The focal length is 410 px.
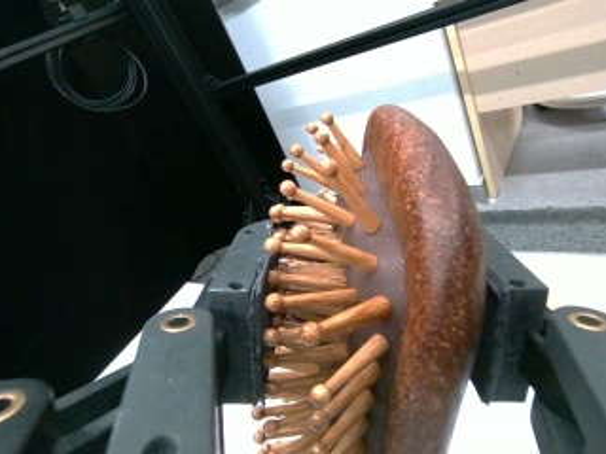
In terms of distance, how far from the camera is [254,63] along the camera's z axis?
1.50 m

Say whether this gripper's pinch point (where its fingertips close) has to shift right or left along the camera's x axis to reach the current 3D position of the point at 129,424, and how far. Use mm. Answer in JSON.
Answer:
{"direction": "left", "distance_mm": 36}

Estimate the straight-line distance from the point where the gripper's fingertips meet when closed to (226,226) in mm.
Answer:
1542

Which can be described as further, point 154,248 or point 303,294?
point 154,248

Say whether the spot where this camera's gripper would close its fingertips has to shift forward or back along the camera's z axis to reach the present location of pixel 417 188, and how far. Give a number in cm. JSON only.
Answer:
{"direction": "back", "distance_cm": 3.8}

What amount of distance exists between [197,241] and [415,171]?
1.52 metres

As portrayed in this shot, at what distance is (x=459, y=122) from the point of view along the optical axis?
4.171 ft

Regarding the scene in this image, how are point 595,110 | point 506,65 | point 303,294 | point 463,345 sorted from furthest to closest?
point 595,110 → point 506,65 → point 303,294 → point 463,345

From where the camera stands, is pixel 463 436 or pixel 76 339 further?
pixel 76 339

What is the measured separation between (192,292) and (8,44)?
1.01 m

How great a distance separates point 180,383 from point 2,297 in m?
1.30

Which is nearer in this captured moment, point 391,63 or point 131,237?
point 391,63

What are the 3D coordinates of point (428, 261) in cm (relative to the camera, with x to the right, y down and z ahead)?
(2.1, 0.6, 6.6)

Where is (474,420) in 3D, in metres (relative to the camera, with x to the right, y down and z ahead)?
(0.105, 0.119, 0.246)

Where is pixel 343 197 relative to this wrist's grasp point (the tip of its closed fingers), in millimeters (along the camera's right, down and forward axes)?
(-4, -13, -13)

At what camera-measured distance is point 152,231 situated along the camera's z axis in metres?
1.41

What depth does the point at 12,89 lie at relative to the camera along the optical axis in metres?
1.11

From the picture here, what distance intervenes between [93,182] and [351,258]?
1.35 meters

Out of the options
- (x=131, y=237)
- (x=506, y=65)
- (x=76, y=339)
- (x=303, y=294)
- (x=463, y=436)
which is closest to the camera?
(x=303, y=294)

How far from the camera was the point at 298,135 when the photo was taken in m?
1.62

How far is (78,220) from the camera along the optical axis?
1238mm

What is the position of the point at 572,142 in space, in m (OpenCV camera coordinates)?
(0.983, -0.307, 1.442)

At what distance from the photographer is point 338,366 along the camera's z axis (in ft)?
0.29

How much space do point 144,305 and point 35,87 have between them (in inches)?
28.41

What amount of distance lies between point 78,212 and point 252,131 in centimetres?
58.6

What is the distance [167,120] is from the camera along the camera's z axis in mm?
1406

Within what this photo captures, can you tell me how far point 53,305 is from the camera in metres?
1.19
